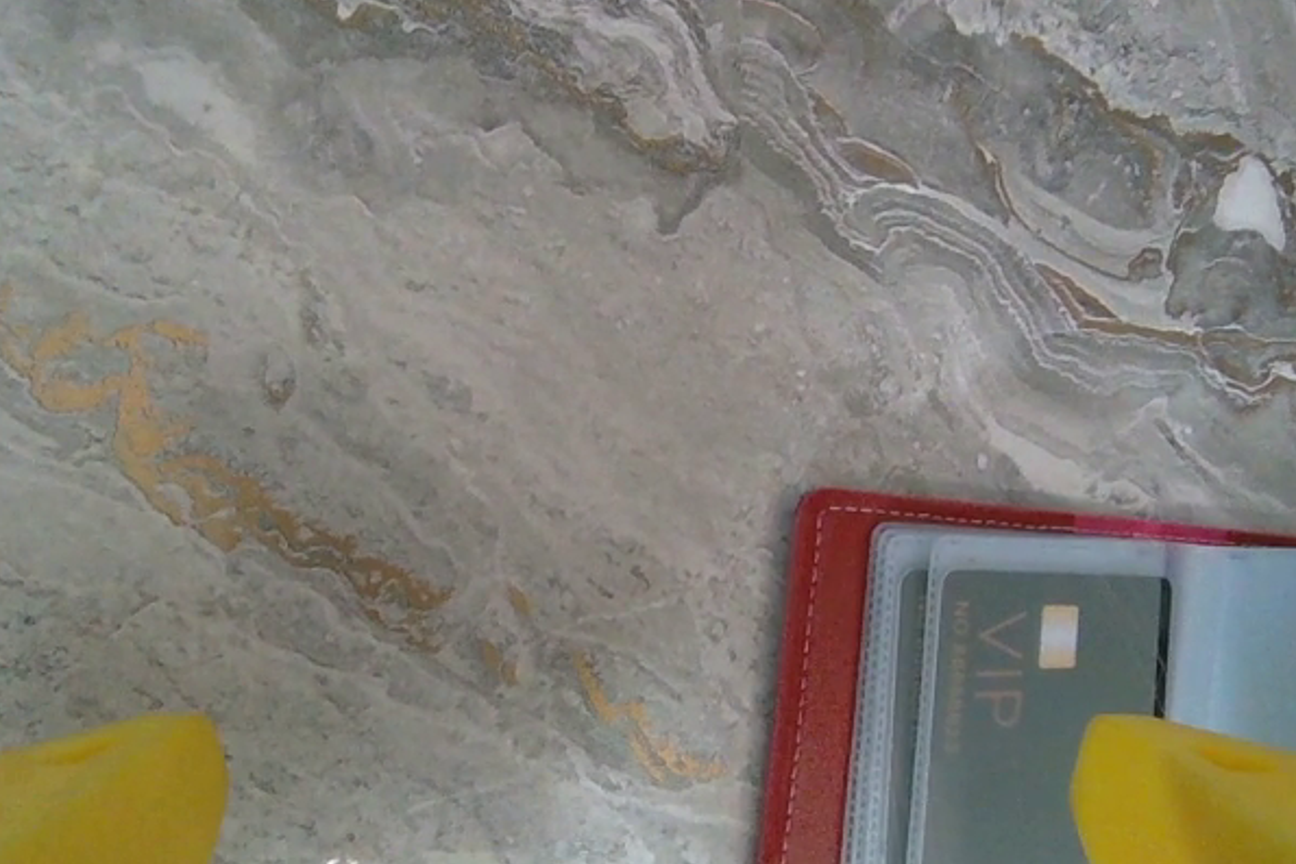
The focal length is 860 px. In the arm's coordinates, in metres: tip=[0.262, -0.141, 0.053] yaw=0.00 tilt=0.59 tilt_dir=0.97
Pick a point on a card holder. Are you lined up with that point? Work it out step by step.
Card holder: pixel (811, 747)
Spot straight below the gripper: (553, 679)
Gap right in the picture ≈ 0.045 m
Gap up in the picture ≈ -0.016 m
Picture right, in the arm's axes = (cos(yaw), sin(yaw)) = (cos(0.00), sin(0.00)) = (1.000, 0.000)
Picture up, in the arm's axes = (-sin(yaw), cos(yaw)) = (0.000, 1.000)
Move = gap right · picture right + gap up · picture up = 0.045 · (1.000, 0.000) + (-0.016) · (0.000, 1.000) = (0.045, -0.016) m
Goal = tip + move = (0.262, -0.141) + (0.045, -0.016) = (0.307, -0.157) m
Length of the move = √(0.045² + (-0.016)²) = 0.048 m
Lined up (within 0.02 m)? 0.048 ≥ 0.02, so no
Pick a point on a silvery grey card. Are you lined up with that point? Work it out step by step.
Silvery grey card: pixel (1040, 769)
Spot straight below the gripper: (553, 679)
Gap right in the picture ≈ 0.096 m
Gap up in the picture ≈ -0.026 m
Picture right, in the arm's axes = (cos(yaw), sin(yaw)) = (cos(0.00), sin(0.00)) = (1.000, 0.000)
Picture up, in the arm's axes = (-sin(yaw), cos(yaw)) = (0.000, 1.000)
Move = gap right · picture right + gap up · picture up = 0.096 · (1.000, 0.000) + (-0.026) · (0.000, 1.000) = (0.096, -0.026) m
Goal = tip + move = (0.262, -0.141) + (0.096, -0.026) = (0.358, -0.167) m
Length of the move = √(0.096² + (-0.026)²) = 0.099 m
Lined up (within 0.02 m)? 0.099 ≥ 0.02, so no
